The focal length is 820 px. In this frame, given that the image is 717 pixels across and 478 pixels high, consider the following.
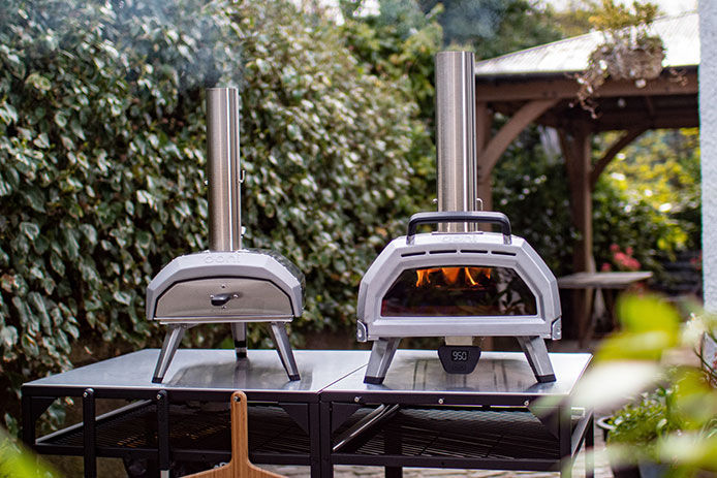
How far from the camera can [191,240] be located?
12.3 feet

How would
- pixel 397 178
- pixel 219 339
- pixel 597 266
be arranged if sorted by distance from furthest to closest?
1. pixel 597 266
2. pixel 397 178
3. pixel 219 339

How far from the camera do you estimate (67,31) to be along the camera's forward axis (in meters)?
3.23

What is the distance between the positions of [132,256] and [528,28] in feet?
26.0

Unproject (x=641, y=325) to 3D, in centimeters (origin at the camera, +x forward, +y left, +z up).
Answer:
(37, -13, -4)

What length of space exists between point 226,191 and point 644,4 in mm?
3135

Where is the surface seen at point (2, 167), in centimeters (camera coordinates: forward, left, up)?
(294, 127, 25)

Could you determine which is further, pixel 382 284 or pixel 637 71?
pixel 637 71

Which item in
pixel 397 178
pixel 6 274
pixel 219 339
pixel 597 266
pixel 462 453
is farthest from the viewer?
pixel 597 266

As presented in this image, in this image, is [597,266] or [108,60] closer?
[108,60]

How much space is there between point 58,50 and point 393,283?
1.83 metres

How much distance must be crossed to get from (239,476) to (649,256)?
24.6 ft

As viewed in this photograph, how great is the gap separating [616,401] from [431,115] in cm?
611

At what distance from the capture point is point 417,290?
2.22m

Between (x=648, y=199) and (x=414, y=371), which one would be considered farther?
(x=648, y=199)

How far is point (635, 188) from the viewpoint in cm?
1044

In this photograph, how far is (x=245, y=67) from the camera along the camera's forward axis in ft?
13.8

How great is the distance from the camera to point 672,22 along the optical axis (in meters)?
6.03

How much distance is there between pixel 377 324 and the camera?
2.18 metres

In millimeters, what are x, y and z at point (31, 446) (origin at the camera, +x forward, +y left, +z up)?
(2383, 946, -601)

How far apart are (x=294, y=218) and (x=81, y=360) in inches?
54.0

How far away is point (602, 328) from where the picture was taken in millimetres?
7824

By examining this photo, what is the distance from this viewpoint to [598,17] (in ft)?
15.8
